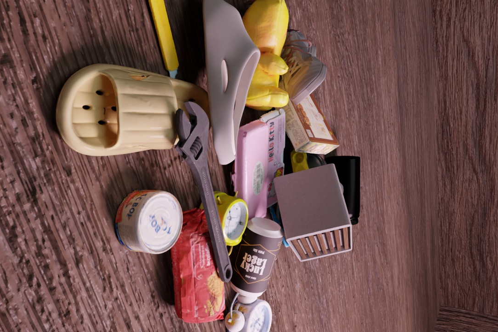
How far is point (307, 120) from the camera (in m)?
0.869
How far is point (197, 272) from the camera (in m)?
0.596
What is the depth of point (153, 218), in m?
0.552
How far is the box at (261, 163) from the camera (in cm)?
78.7
